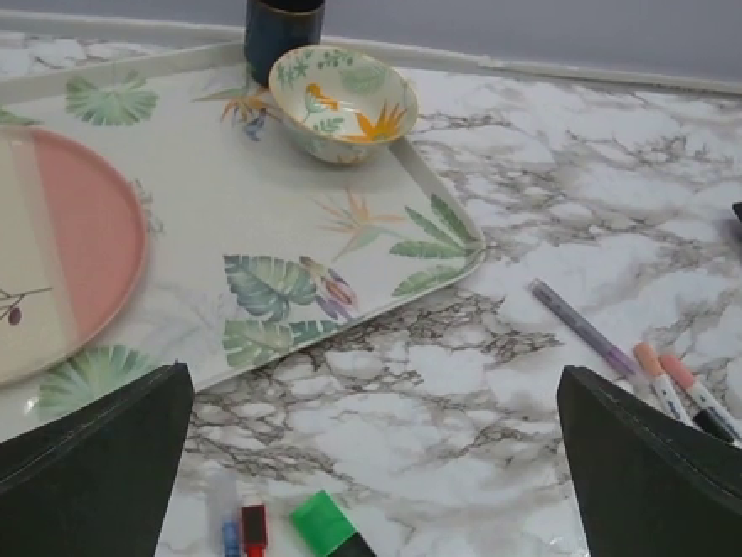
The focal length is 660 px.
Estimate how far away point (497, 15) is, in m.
0.692
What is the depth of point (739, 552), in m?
0.070
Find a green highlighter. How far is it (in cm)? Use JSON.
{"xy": [320, 522], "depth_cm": 37.4}
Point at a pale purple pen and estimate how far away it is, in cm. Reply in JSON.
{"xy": [611, 354], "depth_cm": 50.5}
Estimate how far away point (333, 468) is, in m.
0.410
